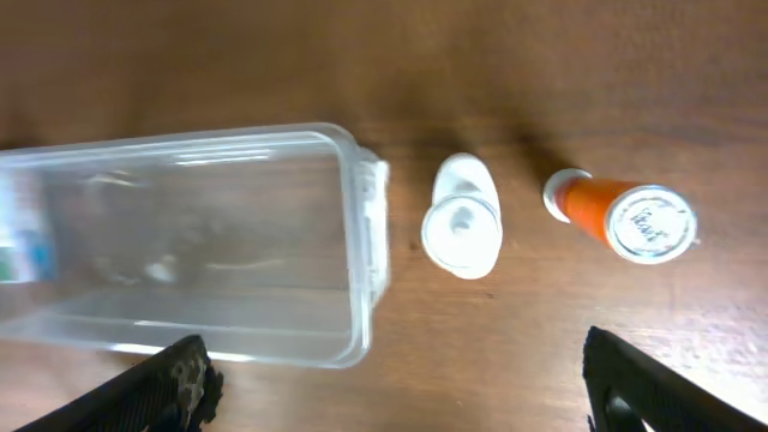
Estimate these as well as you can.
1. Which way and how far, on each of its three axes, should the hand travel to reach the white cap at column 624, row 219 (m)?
0.084 to the right, 0.015 up, 0.049 forward
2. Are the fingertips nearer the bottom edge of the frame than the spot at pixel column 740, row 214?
yes
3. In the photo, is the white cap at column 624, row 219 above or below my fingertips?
above
